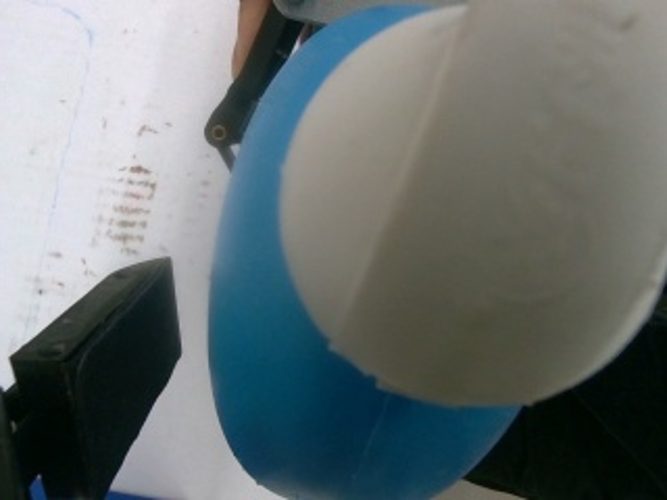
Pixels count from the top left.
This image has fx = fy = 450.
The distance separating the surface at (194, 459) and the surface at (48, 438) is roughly 33.3 cm.
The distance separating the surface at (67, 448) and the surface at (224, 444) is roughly 32.5 cm.
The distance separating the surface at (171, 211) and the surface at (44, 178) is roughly 10.7 cm.
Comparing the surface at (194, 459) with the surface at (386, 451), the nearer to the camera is the surface at (386, 451).
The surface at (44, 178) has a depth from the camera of 35.8 cm.
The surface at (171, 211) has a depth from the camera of 36.4 cm.
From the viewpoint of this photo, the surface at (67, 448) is 6.4 cm away.
